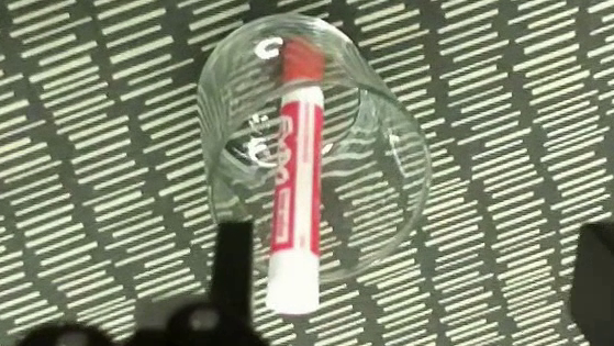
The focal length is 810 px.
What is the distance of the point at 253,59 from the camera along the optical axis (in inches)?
13.51

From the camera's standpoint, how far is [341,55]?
13.67 inches

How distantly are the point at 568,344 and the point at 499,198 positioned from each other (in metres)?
0.114

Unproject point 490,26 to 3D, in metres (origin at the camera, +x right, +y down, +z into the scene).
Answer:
(0.082, -0.066, 0.367)

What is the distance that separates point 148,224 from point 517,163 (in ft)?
0.600

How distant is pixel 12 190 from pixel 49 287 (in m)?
0.054

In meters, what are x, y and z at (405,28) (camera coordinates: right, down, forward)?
(0.043, -0.064, 0.360)

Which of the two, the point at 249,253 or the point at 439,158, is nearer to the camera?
the point at 249,253

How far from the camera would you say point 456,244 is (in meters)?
0.420

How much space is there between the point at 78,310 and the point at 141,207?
0.212 feet

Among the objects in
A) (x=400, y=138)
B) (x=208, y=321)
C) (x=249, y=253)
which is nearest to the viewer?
(x=208, y=321)

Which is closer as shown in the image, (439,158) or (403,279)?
(439,158)

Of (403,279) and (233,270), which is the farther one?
(403,279)

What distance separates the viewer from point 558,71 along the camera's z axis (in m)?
0.385

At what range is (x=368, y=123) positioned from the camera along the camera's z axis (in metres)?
0.375

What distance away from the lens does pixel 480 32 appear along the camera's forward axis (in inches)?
14.49

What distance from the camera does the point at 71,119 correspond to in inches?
13.61

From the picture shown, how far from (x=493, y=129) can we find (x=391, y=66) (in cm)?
6.3

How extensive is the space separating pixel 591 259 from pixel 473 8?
222 mm

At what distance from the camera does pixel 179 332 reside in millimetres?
117

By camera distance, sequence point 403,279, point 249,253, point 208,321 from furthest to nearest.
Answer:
point 403,279 > point 249,253 > point 208,321

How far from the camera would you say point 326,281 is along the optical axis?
0.415m

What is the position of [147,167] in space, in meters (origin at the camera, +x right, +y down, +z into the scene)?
(-0.073, -0.003, 0.363)
